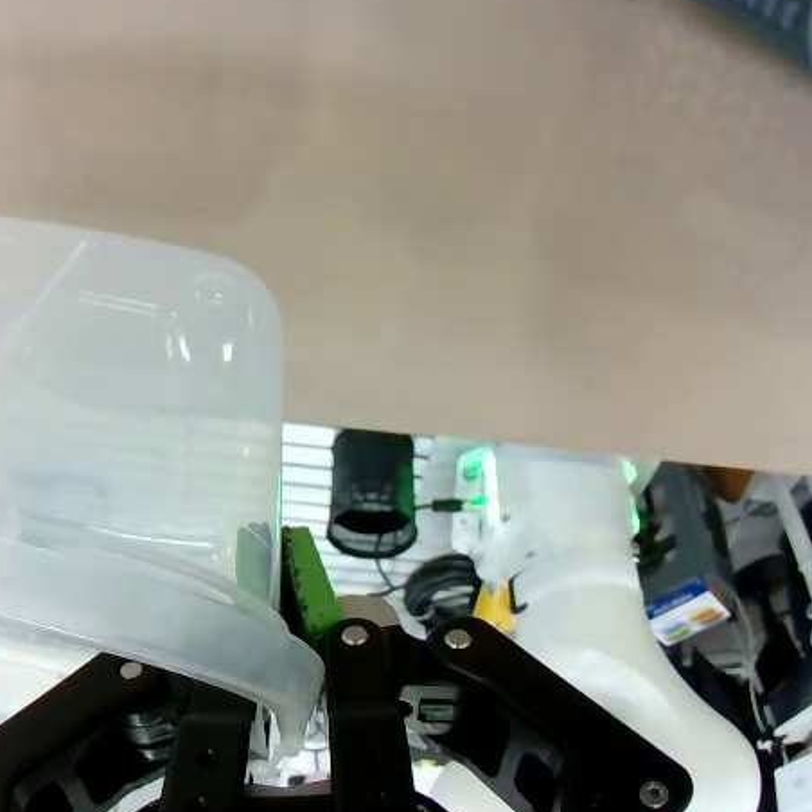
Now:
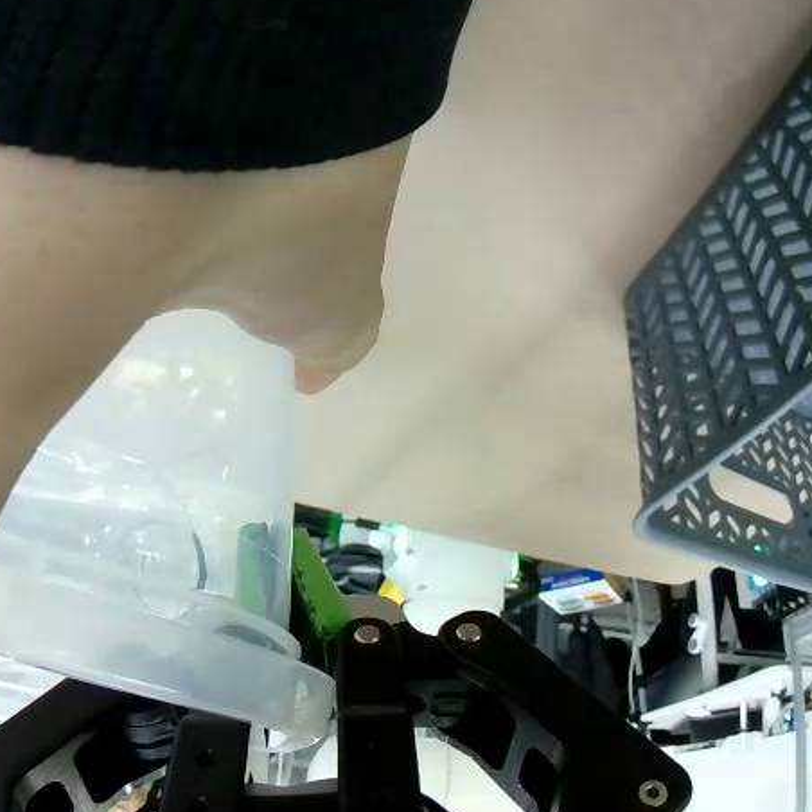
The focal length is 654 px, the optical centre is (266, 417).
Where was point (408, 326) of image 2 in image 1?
[435, 51]
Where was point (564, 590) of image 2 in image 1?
[668, 614]
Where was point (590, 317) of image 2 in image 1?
[645, 0]
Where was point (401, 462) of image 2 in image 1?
[475, 309]
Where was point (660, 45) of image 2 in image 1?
out of view
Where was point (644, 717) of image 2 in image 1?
[777, 732]
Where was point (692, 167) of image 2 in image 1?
out of view
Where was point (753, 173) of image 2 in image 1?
out of view
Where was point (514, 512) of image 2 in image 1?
[633, 377]
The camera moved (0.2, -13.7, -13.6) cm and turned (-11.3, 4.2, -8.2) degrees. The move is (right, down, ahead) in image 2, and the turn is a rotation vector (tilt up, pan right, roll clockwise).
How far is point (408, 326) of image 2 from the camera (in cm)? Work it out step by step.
In image 1: (435, 51)
Lens distortion: too large to triangulate
Depth ≈ 34.6 cm
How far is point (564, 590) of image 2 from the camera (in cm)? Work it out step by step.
In image 1: (668, 614)
Lens distortion: too large to triangulate
Depth ≈ 160.2 cm
